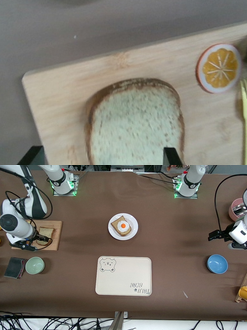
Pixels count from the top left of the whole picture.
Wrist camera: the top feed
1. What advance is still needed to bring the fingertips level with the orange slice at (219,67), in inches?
4.8
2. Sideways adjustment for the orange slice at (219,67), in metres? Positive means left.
-0.124
